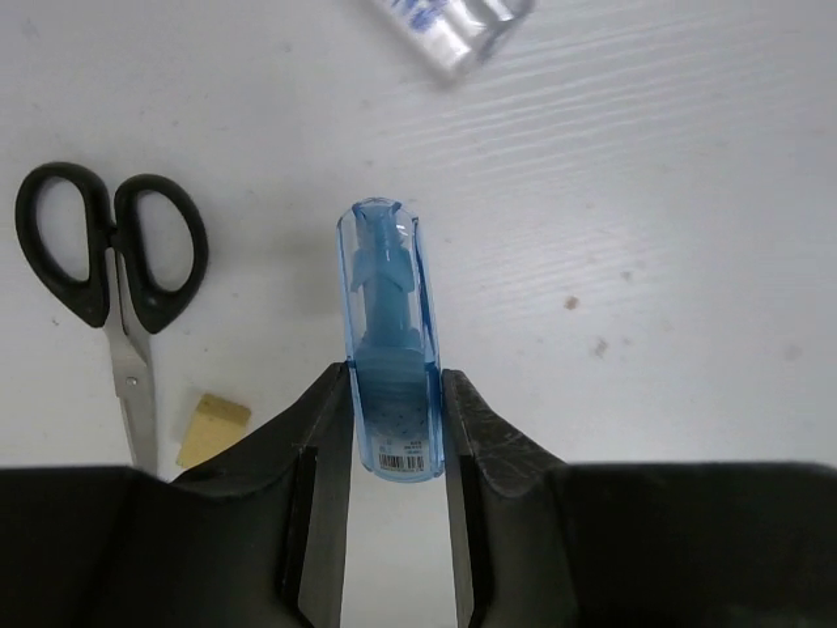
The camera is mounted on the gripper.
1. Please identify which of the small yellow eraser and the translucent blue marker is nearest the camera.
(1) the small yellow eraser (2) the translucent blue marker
2
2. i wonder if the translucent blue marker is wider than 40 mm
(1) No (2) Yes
1
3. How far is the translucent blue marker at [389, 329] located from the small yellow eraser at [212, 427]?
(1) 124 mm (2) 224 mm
1
